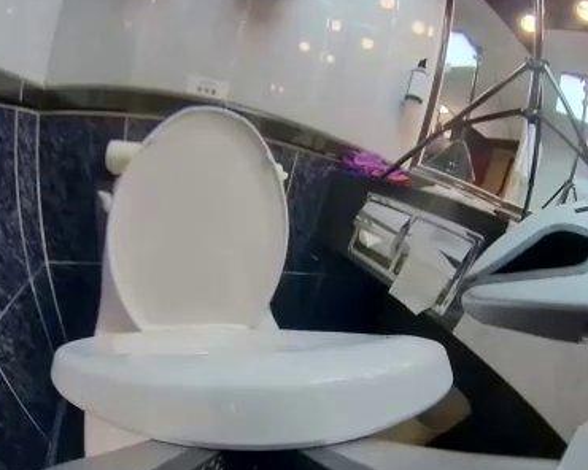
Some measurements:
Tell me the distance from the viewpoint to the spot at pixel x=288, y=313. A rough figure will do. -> About 92 cm.
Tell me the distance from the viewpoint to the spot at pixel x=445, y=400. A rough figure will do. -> About 62 cm.
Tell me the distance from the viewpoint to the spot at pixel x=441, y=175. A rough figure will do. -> About 90 cm.
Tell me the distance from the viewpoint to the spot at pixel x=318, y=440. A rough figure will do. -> About 6 cm.
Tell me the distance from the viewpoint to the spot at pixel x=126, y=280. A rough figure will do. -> About 37 cm.
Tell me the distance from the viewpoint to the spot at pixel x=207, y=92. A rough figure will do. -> About 57 cm.
